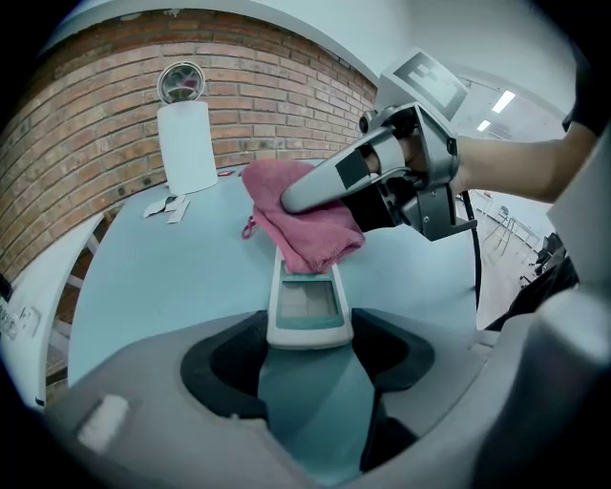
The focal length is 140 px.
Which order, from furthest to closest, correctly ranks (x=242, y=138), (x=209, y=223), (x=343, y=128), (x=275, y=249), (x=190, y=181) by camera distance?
(x=343, y=128) → (x=242, y=138) → (x=190, y=181) → (x=209, y=223) → (x=275, y=249)

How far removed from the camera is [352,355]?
8.2 centimetres

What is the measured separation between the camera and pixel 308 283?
102mm

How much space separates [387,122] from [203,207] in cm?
29.1

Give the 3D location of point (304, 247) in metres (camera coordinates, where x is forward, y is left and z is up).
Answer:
(0.120, 0.004, -0.008)

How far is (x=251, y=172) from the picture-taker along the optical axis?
4.90 inches

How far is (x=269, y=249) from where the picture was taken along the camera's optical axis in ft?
0.514

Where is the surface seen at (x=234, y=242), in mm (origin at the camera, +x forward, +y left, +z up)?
(162, 90, -4)

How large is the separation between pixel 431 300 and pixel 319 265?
119mm

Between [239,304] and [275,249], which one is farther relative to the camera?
[275,249]

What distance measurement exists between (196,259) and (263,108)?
2.257 ft

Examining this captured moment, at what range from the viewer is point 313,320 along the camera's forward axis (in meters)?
0.083

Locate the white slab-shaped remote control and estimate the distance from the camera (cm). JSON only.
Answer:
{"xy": [308, 303], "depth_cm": 9.3}

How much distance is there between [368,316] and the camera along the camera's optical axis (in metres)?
0.073

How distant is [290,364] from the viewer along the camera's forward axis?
74 millimetres

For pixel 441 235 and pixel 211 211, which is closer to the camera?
pixel 441 235

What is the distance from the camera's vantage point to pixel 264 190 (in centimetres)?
12.5

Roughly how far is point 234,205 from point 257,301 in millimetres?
194

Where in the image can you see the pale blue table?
(162, 286)
